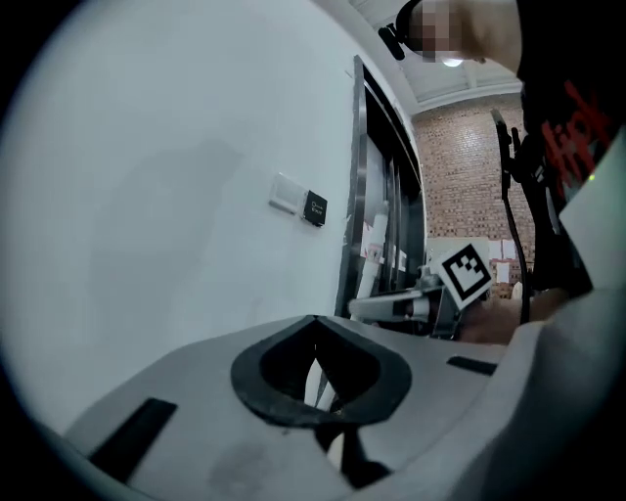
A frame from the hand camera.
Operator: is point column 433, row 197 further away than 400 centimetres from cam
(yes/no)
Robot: No
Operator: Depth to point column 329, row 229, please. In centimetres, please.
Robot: 49.0 centimetres
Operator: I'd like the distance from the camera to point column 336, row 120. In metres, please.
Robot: 0.535 metres
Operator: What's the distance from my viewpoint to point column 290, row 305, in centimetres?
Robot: 38.7 centimetres
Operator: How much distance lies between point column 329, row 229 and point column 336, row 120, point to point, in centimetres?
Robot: 51.5 centimetres
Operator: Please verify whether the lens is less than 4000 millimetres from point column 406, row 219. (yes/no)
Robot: Yes
